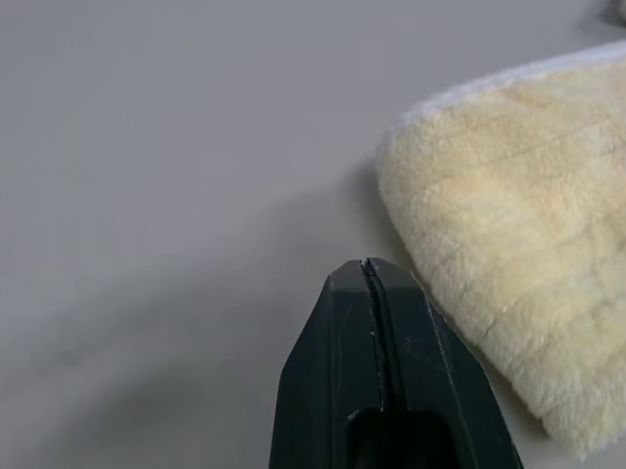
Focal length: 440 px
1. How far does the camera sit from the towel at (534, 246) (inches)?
~5.0 in
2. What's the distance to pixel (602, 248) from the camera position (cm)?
~13.1 cm
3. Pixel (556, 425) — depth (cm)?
~10.7 cm
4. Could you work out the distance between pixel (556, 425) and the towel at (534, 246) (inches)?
~1.9 in
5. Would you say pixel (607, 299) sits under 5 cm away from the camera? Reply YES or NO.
NO
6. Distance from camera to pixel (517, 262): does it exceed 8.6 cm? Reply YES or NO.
YES
